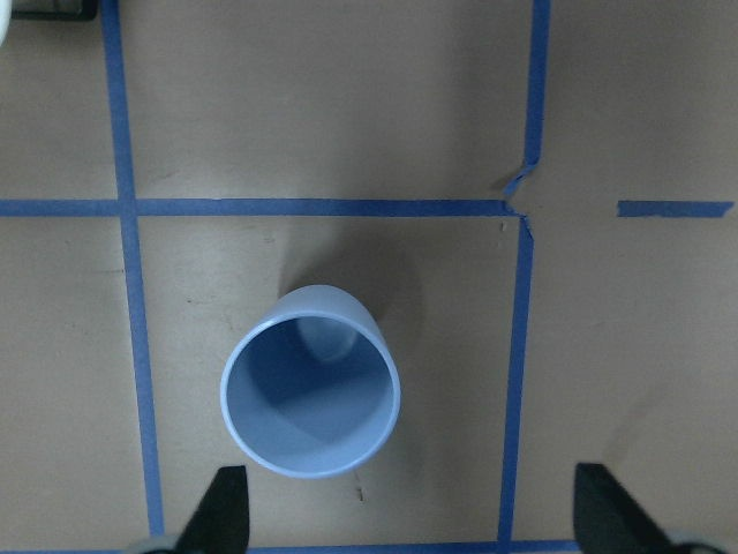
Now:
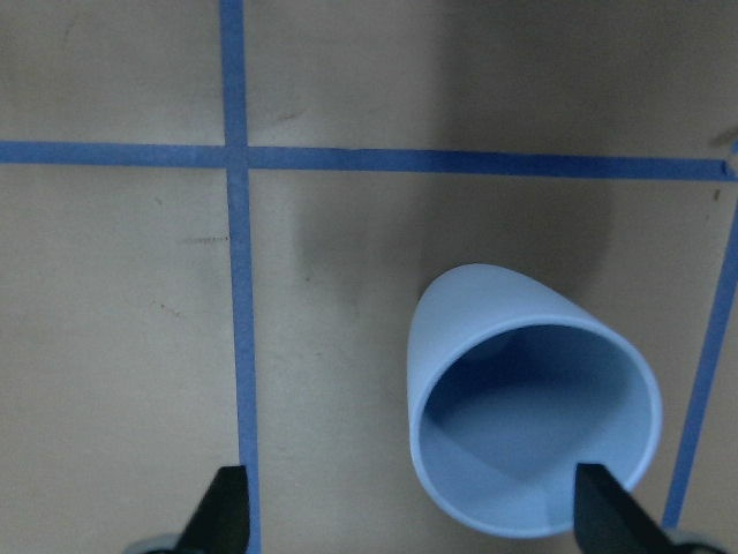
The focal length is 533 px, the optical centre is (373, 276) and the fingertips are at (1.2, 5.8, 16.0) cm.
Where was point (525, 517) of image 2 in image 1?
[319, 465]
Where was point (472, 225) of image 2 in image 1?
[314, 255]
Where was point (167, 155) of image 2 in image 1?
[73, 207]
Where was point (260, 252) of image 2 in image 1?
[149, 280]
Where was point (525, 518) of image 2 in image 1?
[319, 465]
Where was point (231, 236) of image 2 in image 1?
[126, 268]
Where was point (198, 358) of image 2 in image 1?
[104, 368]
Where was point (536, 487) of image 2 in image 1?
[335, 446]
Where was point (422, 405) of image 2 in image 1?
[227, 377]
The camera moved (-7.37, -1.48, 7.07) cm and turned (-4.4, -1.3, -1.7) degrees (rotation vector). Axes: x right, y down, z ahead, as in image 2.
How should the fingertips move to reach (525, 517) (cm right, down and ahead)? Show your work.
Match in image 1: (319, 465)
Lens distortion: small
Without the rotation = (319, 465) rotated by (4.4, 1.3, 1.7) degrees = (327, 418)
Parallax in x = 327 - 525 = -198 px
Pixels from centre = 327 - 373 = -46 px
Depth = (focal length * move right - pixels from centre * move ahead) / parallax = (533 * (-7.37) - (-46) * 7.07) / (-198) = (-3928.21 - (-325.22)) / (-198) = -3602.99 / (-198) = 18.2 cm
Right of the camera = (x - centre x) * depth / focal length = (525 - 373) * 18.2 / 533 = 5.2 cm
Down from the camera = (y - centre y) * depth / focal length = (517 - 276) * 18.2 / 533 = 8.2 cm
From the fingertips = (right, down, depth) - fingertips = (5.2, 8.2, 18.2) - (1.2, 5.8, 16.0) = (4.0, 2.4, 2.2) cm
Would the fingertips close on that exact spot? no
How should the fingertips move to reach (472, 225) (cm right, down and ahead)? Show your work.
Match in image 1: (314, 255)
Lens distortion: small
Without the rotation = (314, 255) rotated by (4.4, 1.3, 1.7) degrees = (327, 212)
Parallax in x = 327 - 472 = -145 px
Pixels from centre = 327 - 373 = -46 px
Depth = (focal length * move right - pixels from centre * move ahead) / parallax = (533 * (-7.37) - (-46) * 7.07) / (-145) = (-3928.21 - (-325.22)) / (-145) = -3602.99 / (-145) = 24.8 cm
Right of the camera = (x - centre x) * depth / focal length = (472 - 373) * 24.8 / 533 = 4.6 cm
Down from the camera = (y - centre y) * depth / focal length = (225 - 276) * 24.8 / 533 = -2.4 cm
From the fingertips = (right, down, depth) - fingertips = (4.6, -2.4, 24.8) - (1.2, 5.8, 16.0) = (3.4, -8.2, 8.8) cm
Would the fingertips close on that exact spot? no
